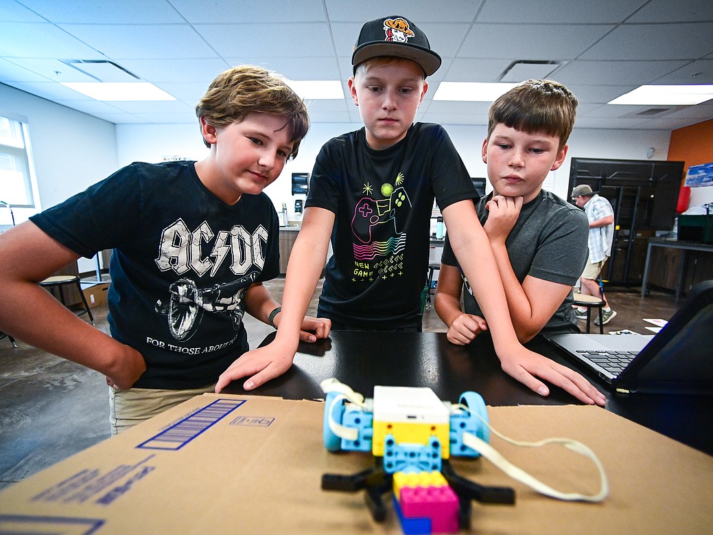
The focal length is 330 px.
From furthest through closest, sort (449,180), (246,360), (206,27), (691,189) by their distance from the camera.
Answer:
(691,189)
(206,27)
(449,180)
(246,360)

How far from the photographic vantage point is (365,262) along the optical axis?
3.21 ft

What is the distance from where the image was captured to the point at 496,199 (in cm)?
88

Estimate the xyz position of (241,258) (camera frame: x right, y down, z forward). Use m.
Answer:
(-0.31, -0.02, 0.89)

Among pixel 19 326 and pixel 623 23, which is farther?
pixel 623 23

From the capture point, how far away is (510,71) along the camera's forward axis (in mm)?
3501

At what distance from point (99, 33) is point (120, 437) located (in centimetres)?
396

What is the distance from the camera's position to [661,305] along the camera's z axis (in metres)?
4.27

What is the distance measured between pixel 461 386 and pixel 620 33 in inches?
145

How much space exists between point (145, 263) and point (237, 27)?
9.59 ft

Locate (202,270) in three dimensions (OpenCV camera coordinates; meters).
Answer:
(-0.39, 0.01, 0.83)

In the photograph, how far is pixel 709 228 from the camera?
12.7 feet

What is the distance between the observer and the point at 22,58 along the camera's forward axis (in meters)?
3.47

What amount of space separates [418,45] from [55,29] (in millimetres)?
3836

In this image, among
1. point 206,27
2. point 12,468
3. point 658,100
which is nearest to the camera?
point 12,468

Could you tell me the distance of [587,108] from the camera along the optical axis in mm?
4499

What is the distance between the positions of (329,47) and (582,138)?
4.81 metres

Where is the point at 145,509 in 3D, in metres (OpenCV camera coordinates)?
(-0.15, 0.18, 0.24)

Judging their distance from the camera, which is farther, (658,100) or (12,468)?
(658,100)

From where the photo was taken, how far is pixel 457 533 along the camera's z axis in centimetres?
24

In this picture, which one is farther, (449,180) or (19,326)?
(449,180)

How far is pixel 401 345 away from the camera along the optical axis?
0.71 metres

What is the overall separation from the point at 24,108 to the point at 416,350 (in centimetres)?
642
